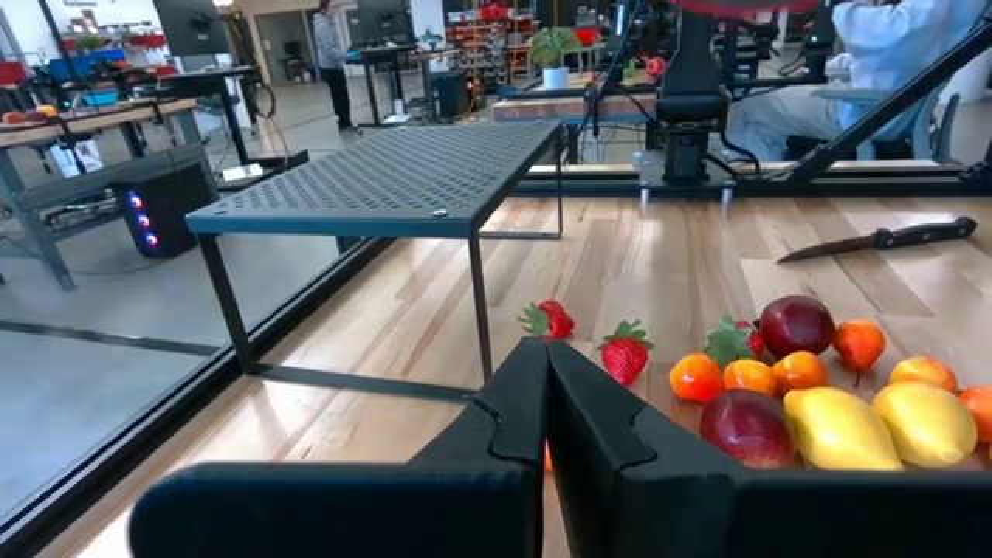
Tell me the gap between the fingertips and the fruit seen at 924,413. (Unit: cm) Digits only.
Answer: 27.8
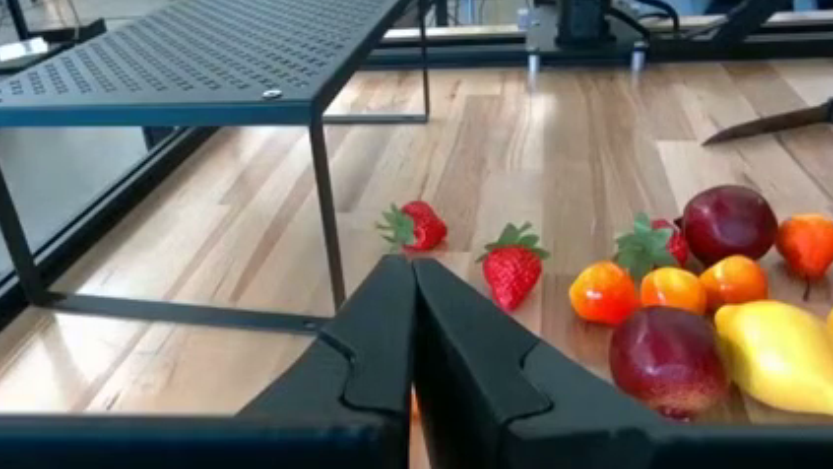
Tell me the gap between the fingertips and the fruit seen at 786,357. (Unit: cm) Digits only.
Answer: 24.0
